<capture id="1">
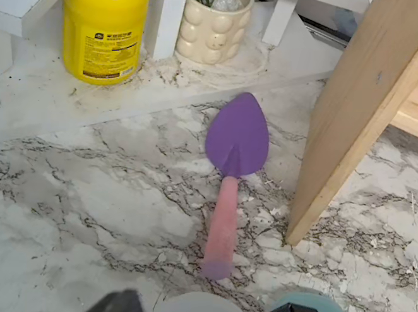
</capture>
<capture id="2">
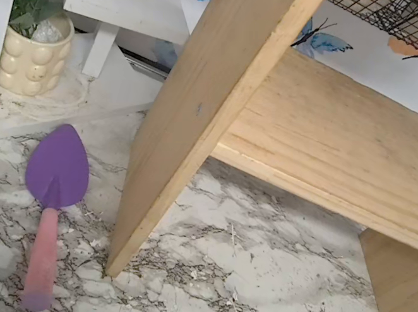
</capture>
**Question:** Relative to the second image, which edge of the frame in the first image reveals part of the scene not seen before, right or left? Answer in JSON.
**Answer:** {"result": "left"}

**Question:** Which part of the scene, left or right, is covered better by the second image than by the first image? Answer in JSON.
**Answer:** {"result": "right"}

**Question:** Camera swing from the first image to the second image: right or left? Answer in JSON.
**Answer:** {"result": "right"}

